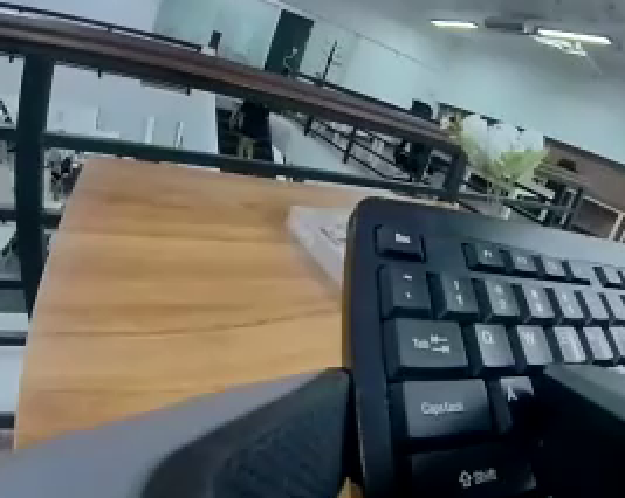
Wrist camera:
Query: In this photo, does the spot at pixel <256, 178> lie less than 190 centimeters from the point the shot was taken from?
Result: Yes
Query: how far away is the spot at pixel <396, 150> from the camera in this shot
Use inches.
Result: Its depth is about 162.9 inches.
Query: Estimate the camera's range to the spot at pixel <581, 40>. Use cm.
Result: It's roughly 341.7 centimeters from the lens.
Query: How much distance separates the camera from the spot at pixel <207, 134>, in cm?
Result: It's about 394.7 centimeters away.
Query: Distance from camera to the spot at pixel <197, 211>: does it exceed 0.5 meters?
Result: Yes
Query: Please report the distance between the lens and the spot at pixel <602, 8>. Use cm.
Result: 281.1 centimeters from the camera.
